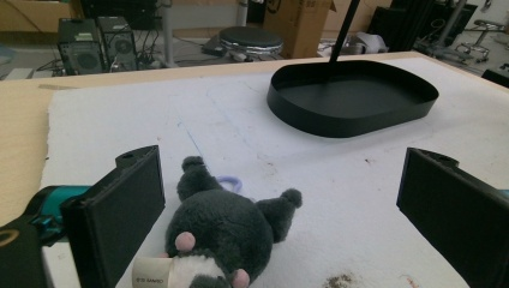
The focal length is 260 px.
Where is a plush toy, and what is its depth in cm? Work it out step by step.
Position in the image: (225, 228)
Endpoints: (173, 217), (270, 249)
Size in the image = sqrt((270 - 173)^2 + (249 - 217)^2) = 102 px
Actual size: about 6.1 cm
Distance from the camera = focal length * actual size / size in the image = 260 * 6.1 / 102 = 15.5 cm
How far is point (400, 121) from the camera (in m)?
0.37
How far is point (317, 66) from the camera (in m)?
0.44
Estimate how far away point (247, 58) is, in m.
1.22
